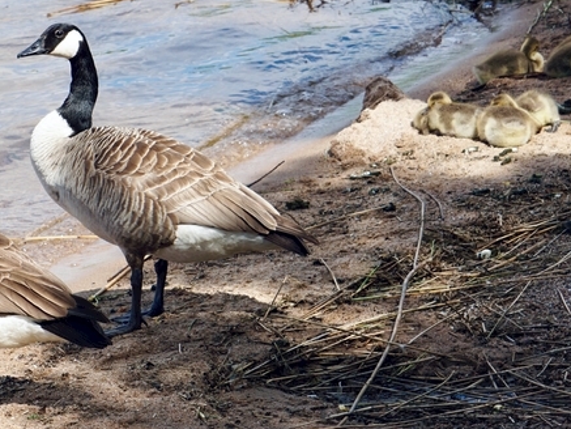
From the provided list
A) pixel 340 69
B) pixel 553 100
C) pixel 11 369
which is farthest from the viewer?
pixel 340 69

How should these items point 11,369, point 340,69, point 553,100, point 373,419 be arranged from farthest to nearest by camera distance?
1. point 340,69
2. point 553,100
3. point 11,369
4. point 373,419

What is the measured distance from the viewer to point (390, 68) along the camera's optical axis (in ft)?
34.0

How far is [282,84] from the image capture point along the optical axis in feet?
33.4

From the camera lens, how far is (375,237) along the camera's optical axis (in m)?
6.60

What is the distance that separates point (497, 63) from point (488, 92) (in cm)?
22

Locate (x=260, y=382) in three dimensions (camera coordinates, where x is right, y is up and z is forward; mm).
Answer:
(-102, -676, 5103)

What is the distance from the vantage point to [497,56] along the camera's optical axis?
29.7 feet

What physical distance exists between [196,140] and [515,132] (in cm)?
248

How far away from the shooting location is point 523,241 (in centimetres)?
626

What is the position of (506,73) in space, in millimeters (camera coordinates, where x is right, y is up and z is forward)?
(1562, 1002, 9098)

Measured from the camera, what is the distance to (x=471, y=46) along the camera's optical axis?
10.6 metres

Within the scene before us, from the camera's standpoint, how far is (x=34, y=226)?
772 centimetres

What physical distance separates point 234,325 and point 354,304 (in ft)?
1.82

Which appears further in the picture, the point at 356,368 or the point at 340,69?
the point at 340,69

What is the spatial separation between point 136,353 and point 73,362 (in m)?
0.31

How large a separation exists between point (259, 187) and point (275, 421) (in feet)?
10.6

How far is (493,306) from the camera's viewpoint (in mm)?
5557

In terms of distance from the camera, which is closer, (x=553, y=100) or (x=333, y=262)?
(x=333, y=262)

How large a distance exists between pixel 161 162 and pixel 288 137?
3.24 metres

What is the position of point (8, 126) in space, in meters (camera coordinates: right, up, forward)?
(-2.07, 0.66, 9.22)

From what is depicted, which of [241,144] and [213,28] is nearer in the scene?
[241,144]

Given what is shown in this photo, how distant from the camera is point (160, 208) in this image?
577 centimetres
